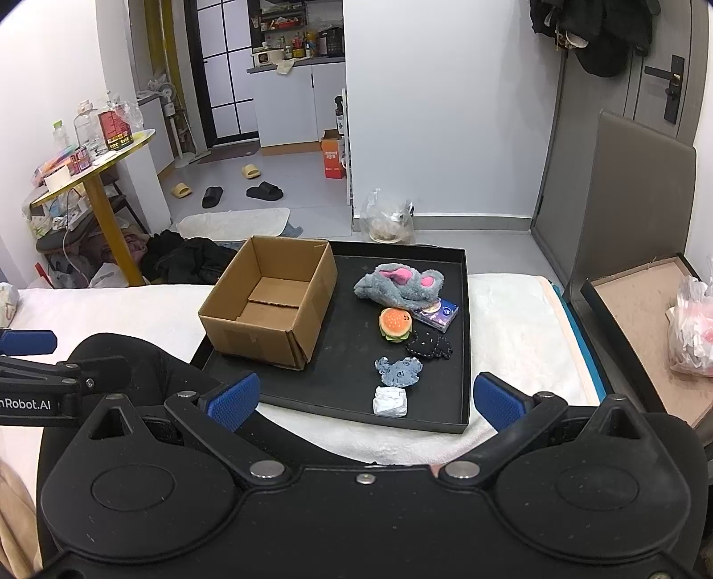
Q: Depth of the spot at column 538, row 427 from the viewer? (in m) Leave out the unit.
A: 0.07
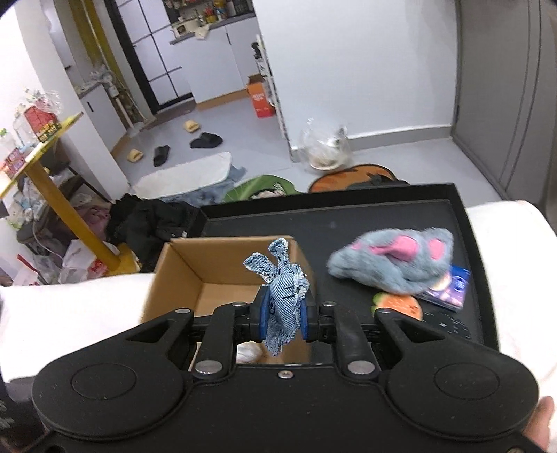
Q: Depth of the spot at column 108, row 179 from the viewer? (in m) Leave out the unit.
A: 1.29
